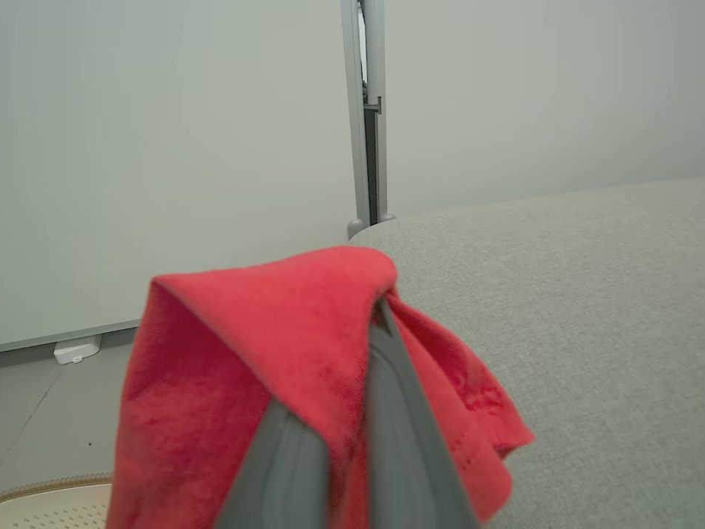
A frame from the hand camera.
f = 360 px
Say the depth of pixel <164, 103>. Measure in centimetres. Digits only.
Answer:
64.6
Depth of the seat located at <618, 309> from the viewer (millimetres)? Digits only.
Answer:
314
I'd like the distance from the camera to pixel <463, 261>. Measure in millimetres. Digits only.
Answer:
413
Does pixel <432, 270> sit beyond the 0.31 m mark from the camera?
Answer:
Yep.
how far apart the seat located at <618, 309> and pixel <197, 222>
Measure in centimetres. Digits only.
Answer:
74.1
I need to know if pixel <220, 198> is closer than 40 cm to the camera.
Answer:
Nope.
